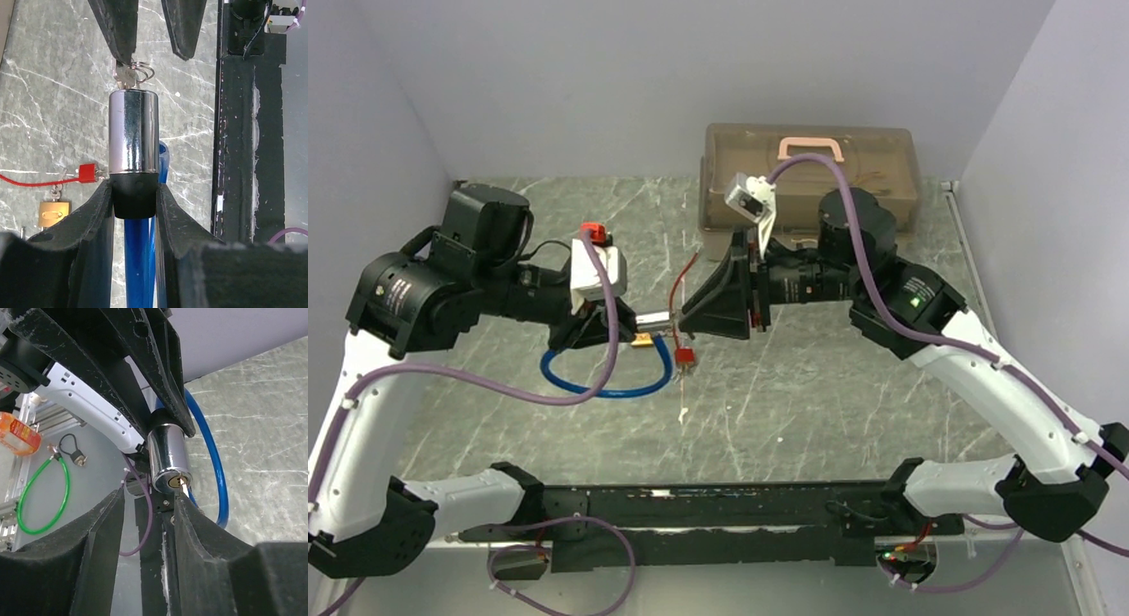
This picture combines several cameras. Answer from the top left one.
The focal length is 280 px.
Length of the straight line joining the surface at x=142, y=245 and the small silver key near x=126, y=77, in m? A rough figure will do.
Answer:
0.08 m.
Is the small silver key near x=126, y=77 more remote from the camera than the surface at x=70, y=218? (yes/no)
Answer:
Yes.
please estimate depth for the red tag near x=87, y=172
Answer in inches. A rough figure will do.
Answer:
20 in.
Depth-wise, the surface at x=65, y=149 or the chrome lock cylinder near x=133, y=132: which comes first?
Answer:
The chrome lock cylinder near x=133, y=132.
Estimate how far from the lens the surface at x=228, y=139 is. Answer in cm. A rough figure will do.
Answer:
52 cm.
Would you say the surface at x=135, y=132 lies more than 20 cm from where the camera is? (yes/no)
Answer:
No.
